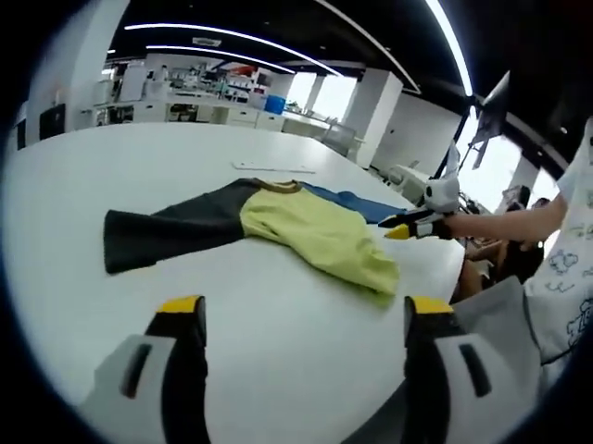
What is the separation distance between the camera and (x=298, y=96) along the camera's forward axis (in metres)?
5.99

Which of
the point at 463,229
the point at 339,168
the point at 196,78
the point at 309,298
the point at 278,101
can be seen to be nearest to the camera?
the point at 309,298

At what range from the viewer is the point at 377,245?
416 millimetres

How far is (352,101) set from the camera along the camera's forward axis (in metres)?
4.41

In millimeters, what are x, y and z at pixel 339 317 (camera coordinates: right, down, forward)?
(48, 136, 234)

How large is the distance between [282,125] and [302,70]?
5.18 meters

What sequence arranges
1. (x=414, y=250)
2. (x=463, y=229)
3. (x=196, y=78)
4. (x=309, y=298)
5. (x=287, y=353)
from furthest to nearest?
(x=196, y=78) → (x=414, y=250) → (x=463, y=229) → (x=309, y=298) → (x=287, y=353)

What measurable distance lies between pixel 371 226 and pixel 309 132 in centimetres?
291.5

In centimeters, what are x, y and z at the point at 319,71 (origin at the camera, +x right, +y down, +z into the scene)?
(52.7, -494.8, 531.8)

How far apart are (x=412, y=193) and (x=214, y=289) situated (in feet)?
8.77

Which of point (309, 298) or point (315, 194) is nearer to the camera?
point (309, 298)

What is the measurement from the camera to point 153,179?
1.112ft

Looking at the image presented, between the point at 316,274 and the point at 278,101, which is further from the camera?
the point at 278,101

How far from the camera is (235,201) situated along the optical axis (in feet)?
1.19

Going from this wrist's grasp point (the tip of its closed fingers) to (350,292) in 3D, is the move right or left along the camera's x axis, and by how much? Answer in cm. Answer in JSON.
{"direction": "right", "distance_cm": 7.4}

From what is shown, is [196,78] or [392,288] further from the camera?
[196,78]

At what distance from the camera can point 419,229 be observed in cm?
32.7

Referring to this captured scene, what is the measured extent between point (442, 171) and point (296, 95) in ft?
21.87

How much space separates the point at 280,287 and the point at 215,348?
12.1 centimetres

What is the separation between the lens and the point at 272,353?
169mm

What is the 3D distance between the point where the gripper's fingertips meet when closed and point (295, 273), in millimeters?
157

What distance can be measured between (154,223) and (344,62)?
18.757ft

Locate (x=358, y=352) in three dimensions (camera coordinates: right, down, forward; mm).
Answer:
(68, 170, 192)

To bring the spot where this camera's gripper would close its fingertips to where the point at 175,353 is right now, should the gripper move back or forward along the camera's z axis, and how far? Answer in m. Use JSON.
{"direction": "back", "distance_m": 0.076}

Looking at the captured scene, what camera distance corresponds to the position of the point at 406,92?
3990 mm

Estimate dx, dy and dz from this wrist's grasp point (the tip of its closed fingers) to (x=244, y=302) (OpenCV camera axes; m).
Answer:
(-0.069, 0.054, 0.087)

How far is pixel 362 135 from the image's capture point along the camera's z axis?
13.178ft
